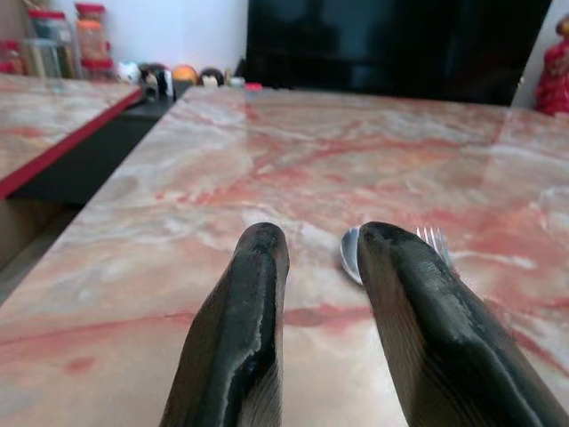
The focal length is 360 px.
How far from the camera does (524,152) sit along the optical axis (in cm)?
58.1

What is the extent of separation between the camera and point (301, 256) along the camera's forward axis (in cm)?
28.7

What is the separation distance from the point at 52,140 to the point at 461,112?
31.73 inches

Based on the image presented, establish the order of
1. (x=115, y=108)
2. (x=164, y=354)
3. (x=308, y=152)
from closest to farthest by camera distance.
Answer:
(x=164, y=354) < (x=308, y=152) < (x=115, y=108)

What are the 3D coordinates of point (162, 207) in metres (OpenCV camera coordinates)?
(-0.116, -0.002, 0.339)

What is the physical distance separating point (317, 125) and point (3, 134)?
0.462m

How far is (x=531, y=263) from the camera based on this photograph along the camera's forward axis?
0.302m

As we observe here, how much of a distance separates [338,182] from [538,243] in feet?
0.674

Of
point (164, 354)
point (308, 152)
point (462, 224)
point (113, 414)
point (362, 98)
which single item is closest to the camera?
point (113, 414)

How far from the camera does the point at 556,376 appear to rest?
0.206 metres

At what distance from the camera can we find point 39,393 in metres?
0.175

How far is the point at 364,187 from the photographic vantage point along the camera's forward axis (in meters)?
0.412

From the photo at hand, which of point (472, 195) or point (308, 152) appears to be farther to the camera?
point (308, 152)

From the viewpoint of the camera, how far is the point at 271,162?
18.10 inches

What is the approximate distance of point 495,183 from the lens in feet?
1.487

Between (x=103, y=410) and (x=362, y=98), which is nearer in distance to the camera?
(x=103, y=410)

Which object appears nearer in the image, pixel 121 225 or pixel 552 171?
pixel 121 225

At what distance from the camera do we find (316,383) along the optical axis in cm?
19.0

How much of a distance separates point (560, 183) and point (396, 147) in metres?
0.218

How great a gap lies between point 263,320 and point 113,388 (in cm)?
16.2

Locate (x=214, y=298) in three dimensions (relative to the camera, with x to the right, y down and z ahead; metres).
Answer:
(-0.013, 0.017, 0.069)

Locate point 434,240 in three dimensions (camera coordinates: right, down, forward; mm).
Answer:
(133, 27, 315)

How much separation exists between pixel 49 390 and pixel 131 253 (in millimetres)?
113
